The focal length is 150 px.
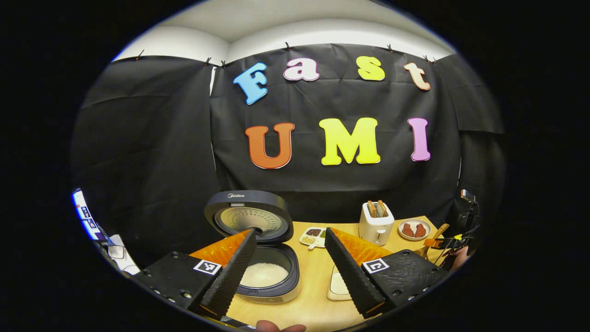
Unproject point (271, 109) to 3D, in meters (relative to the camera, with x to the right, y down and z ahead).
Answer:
(-0.142, -0.410, 0.846)

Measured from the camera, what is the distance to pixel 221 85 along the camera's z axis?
84.1 cm

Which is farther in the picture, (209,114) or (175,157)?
(209,114)

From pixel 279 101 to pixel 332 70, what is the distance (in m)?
0.413

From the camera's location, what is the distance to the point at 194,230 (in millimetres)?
743

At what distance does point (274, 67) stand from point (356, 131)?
28.60 inches

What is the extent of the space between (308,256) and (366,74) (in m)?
1.133

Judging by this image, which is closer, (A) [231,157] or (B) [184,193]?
(B) [184,193]

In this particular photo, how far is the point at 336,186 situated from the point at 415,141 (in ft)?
1.895

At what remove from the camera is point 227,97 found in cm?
86.3

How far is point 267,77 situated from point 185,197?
1.035 meters

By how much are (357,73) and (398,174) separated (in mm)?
746

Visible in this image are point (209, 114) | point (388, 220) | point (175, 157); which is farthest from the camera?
point (209, 114)

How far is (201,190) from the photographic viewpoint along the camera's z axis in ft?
2.716

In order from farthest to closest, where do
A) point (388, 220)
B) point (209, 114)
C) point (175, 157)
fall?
point (209, 114)
point (175, 157)
point (388, 220)

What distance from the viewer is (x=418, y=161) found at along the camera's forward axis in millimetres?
635

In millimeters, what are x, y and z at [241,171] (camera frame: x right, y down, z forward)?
(-346, 29, 930)

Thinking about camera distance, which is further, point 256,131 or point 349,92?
point 256,131

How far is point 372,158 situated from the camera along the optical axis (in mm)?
757

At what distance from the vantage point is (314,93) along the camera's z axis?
76.9 cm

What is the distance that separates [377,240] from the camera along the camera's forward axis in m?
0.449

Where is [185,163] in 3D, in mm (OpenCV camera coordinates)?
(-669, -35, 730)

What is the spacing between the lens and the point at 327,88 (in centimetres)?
74.1
